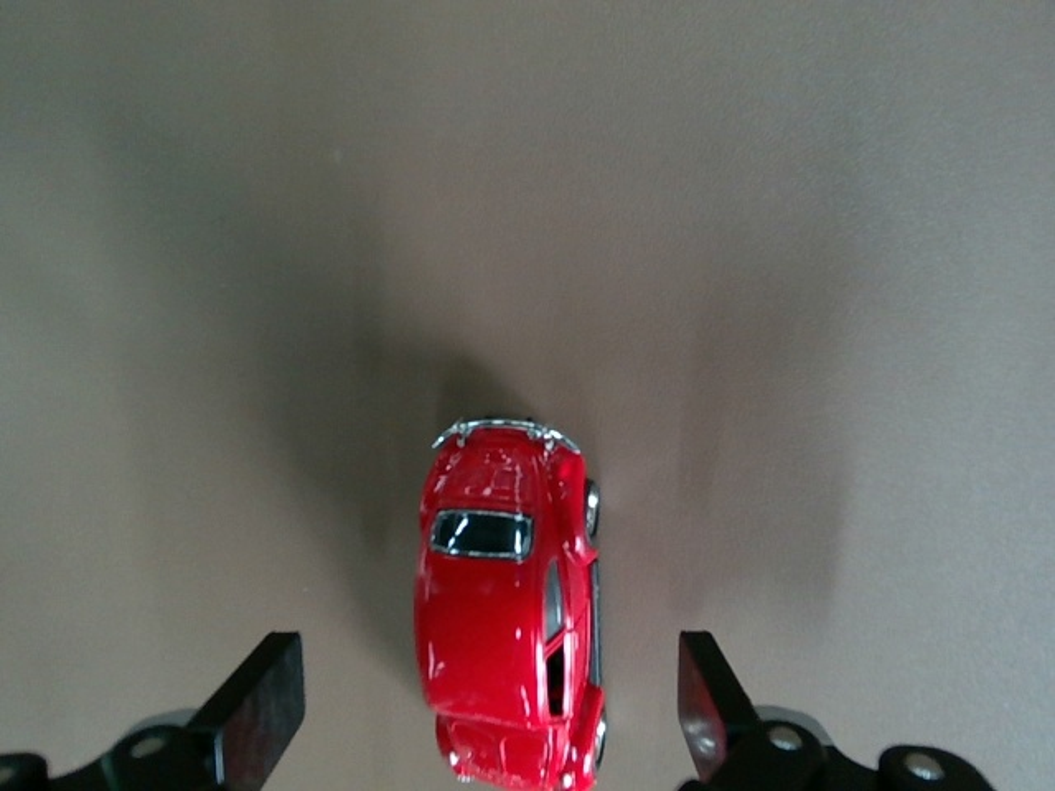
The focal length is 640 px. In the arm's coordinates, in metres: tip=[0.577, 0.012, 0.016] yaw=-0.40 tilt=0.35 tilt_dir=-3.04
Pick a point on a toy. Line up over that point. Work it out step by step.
Toy: at (506, 627)
Spot straight below the gripper: (492, 644)
Gap right in the picture ≈ 0.009 m
Gap up in the picture ≈ 0.015 m
Picture right, in the arm's axes = (cos(yaw), sin(yaw)) = (cos(-0.40), sin(-0.40)) = (0.921, -0.389)
Picture up, in the arm's axes = (-sin(yaw), cos(yaw)) = (0.389, 0.921)
Move = gap right · picture right + gap up · picture up = 0.009 · (0.921, -0.389) + 0.015 · (0.389, 0.921) = (0.014, 0.010) m
Goal = tip + move = (0.577, 0.012) + (0.014, 0.010) = (0.591, 0.022) m
Length of the move = √(0.014² + 0.010²) = 0.017 m
Already lined up (within 0.02 m)? 0.017 < 0.02, so yes
